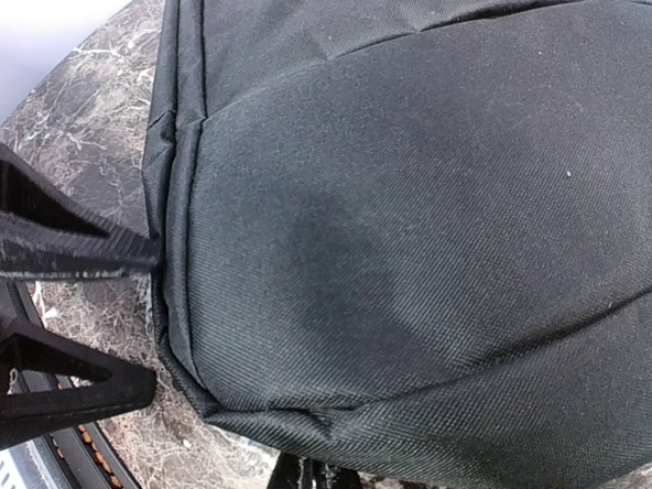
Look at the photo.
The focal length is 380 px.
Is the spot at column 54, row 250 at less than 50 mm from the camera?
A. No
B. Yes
A. No
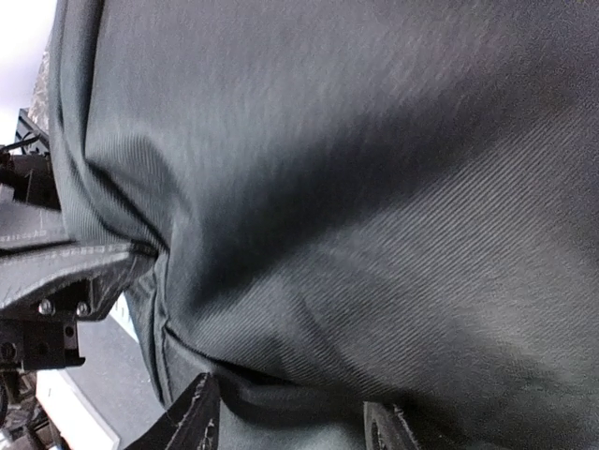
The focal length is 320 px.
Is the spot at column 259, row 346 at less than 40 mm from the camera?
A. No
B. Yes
A. No
